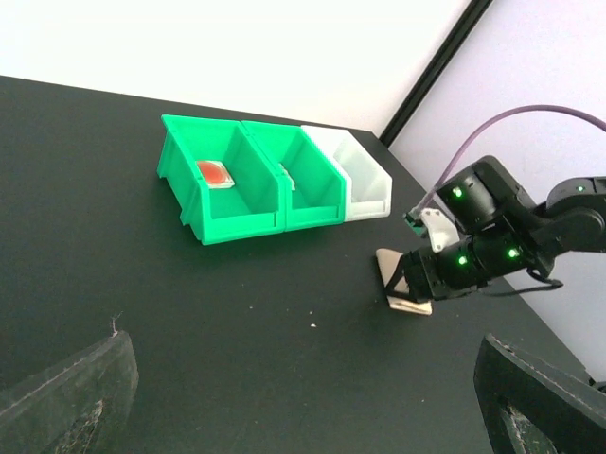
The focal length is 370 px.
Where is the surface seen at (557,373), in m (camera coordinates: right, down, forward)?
(0.050, 0.028, 0.072)

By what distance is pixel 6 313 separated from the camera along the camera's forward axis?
0.313 meters

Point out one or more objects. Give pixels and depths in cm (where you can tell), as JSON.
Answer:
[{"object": "red-blotched card", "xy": [215, 173], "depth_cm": 55.6}, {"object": "card holder", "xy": [413, 305]}]

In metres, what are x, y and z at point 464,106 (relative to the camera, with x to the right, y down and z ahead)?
(0.377, -0.291, 0.866)

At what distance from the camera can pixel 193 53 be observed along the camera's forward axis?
2.084 ft

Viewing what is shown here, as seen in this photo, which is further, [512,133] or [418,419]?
[512,133]

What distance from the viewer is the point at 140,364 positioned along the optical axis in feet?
1.089

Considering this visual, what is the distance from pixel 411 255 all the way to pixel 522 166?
47.8cm

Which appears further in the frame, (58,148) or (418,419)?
(58,148)

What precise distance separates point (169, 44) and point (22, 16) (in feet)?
0.637

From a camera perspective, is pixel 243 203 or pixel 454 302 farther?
pixel 454 302

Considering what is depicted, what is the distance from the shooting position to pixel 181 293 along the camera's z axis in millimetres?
400

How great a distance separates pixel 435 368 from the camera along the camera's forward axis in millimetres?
490

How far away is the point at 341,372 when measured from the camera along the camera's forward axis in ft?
1.384

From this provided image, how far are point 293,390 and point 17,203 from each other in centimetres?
35.0

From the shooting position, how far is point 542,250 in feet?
1.221

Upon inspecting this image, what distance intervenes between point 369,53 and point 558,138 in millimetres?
421

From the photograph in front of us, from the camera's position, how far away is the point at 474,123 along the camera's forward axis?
0.848 meters
